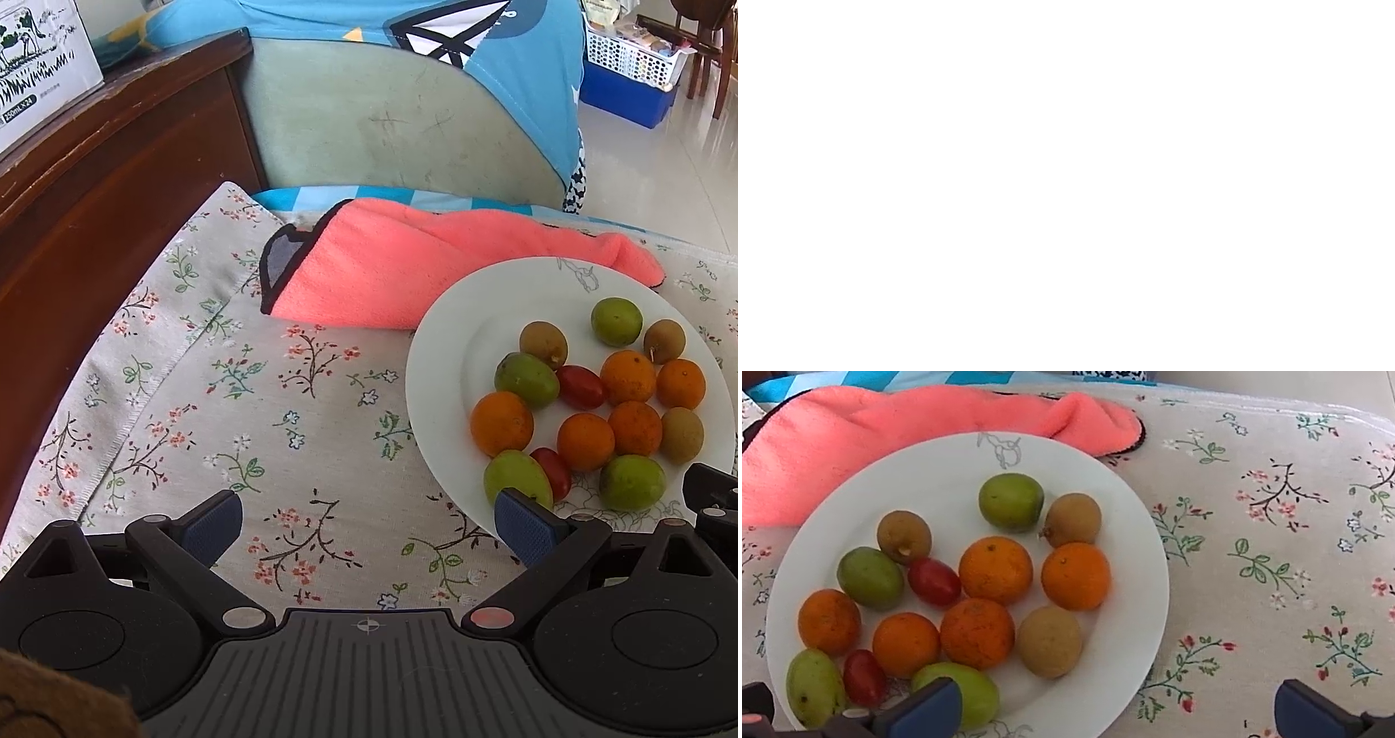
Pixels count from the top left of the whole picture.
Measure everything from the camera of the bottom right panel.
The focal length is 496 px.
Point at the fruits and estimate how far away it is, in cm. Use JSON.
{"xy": [986, 586], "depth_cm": 21.1}
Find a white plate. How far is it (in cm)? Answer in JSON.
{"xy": [1124, 545], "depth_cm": 24.0}
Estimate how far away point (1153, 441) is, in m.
0.307
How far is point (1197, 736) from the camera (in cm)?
20.0
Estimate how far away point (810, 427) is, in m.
0.276
